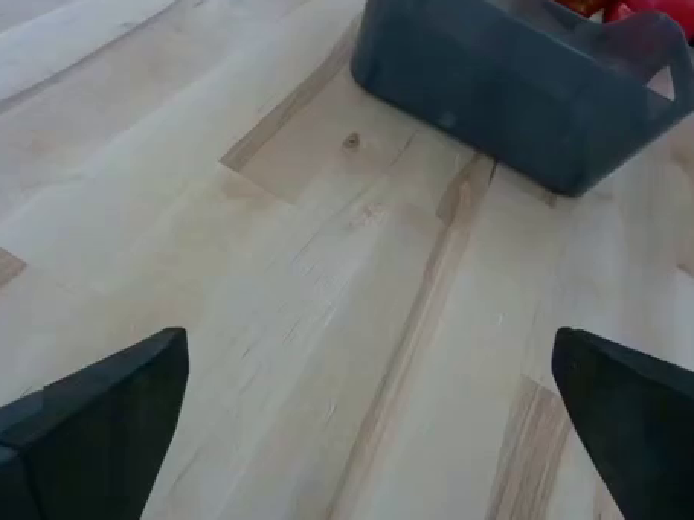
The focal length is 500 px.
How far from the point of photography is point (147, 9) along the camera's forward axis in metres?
0.297

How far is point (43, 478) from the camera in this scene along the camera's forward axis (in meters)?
0.060

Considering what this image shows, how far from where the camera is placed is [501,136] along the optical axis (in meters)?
0.309

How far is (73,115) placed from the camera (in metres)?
0.233

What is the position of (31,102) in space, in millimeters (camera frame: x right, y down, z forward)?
(-151, -75, 228)

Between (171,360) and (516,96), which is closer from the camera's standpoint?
(171,360)

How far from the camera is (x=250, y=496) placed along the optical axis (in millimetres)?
165

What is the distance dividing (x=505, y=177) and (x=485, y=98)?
2.05 inches

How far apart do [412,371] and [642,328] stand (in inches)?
5.87

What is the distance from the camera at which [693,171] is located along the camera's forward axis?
16.02 inches

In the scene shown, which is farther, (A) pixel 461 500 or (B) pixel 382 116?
(B) pixel 382 116

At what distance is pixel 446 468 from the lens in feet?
0.633

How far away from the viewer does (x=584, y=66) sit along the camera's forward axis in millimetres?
262

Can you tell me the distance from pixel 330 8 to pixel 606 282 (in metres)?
0.269

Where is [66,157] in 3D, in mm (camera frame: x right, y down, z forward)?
(-126, -46, 217)

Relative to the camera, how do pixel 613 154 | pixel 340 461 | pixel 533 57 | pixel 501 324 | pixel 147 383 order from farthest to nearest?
pixel 613 154
pixel 533 57
pixel 501 324
pixel 340 461
pixel 147 383

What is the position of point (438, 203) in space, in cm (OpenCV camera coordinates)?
(5.1, -3.2, 28.0)

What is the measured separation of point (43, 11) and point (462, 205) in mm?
259

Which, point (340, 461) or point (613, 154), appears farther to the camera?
point (613, 154)

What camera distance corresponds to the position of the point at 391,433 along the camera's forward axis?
19.4 centimetres

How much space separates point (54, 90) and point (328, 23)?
0.195 metres

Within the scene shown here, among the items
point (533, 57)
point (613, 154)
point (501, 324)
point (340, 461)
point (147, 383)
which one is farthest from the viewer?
point (613, 154)

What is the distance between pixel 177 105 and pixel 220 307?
12.2cm
